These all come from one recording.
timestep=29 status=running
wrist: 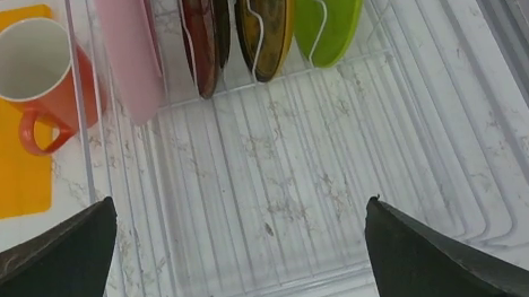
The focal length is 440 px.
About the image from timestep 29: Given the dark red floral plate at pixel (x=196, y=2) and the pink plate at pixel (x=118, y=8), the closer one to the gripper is the pink plate.
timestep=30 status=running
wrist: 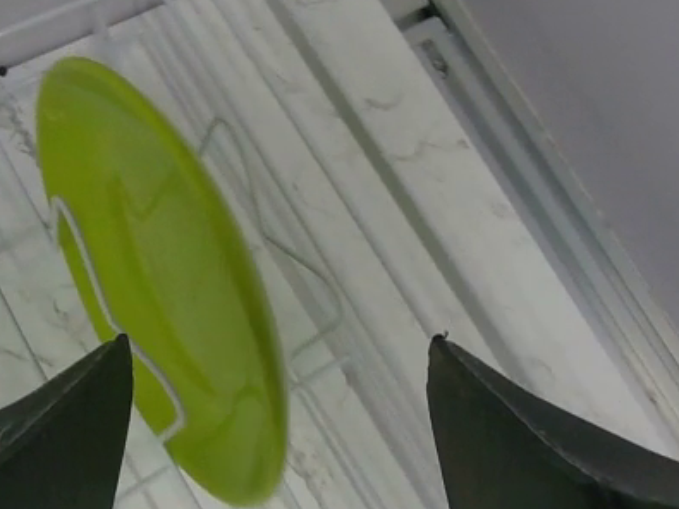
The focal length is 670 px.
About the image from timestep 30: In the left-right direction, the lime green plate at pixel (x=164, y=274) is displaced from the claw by 3.3 centimetres to the left.
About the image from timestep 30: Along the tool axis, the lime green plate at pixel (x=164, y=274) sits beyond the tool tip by 4.4 centimetres.
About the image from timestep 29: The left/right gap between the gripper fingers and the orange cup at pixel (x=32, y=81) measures 19.6 centimetres to the left.
